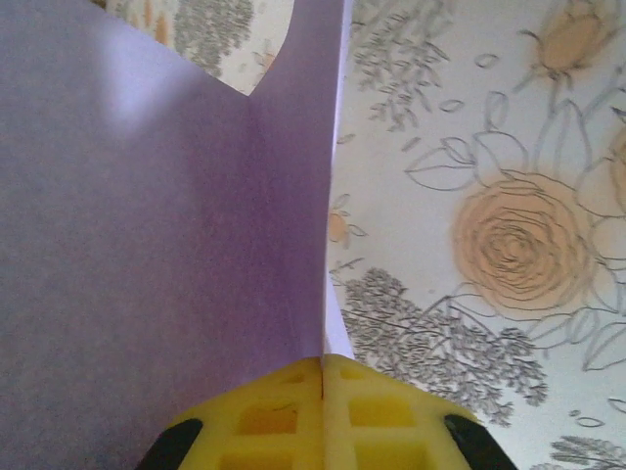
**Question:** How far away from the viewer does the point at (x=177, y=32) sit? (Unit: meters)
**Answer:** Estimated at 0.276 meters.

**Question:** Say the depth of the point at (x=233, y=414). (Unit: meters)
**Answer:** 0.066 meters or so.

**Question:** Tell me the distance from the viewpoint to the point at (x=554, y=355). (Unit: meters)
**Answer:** Somewhere near 0.106 meters.

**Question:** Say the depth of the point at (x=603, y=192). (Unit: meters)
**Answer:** Somewhere near 0.092 meters.

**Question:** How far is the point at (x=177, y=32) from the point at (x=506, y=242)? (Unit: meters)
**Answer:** About 0.273 meters apart.

